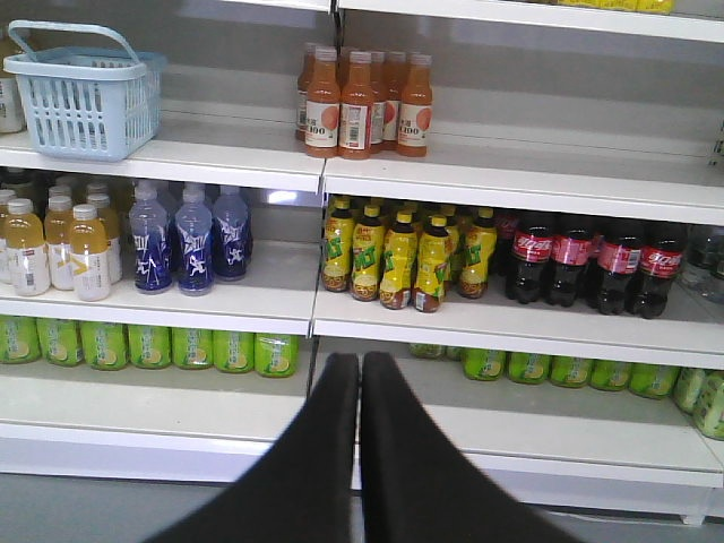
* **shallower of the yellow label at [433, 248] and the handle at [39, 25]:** the handle
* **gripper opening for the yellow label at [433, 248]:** 5.6 cm
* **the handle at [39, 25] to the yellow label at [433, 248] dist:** 75.1 cm
